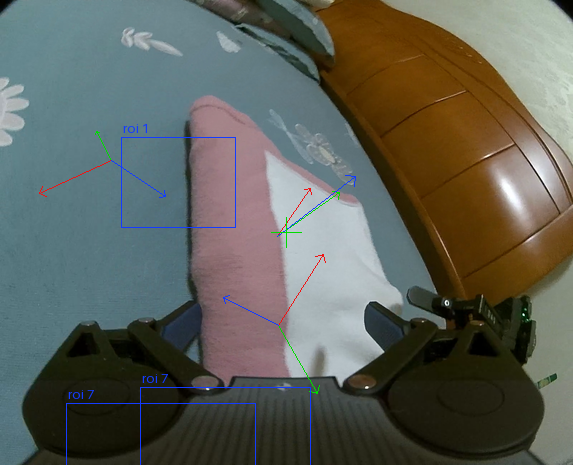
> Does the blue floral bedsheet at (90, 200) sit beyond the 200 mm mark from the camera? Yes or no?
No.
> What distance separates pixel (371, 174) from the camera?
708 mm.
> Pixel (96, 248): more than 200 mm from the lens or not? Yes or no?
No.
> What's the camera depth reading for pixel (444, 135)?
664 mm.
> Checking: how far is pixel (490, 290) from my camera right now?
526 mm.
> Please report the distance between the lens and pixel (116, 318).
117 mm.
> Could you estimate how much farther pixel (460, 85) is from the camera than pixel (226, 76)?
277 mm.
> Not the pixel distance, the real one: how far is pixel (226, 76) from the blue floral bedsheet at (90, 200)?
354 mm.
